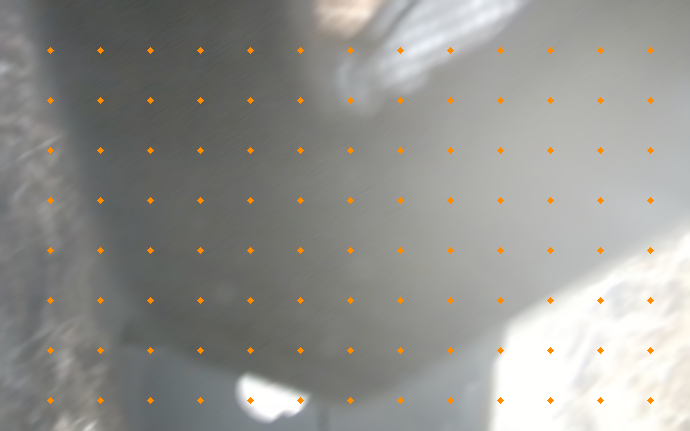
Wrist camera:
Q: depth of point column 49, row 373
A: Roughly 87 mm.
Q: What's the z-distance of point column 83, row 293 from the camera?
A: Maybe 90 mm.
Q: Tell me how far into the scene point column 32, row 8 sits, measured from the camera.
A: About 93 mm.
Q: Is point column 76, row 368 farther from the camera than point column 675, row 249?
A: No
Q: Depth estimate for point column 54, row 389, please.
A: Maybe 87 mm.
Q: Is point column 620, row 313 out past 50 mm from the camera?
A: Yes
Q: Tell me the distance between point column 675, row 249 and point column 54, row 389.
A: Best guess: 149 mm.
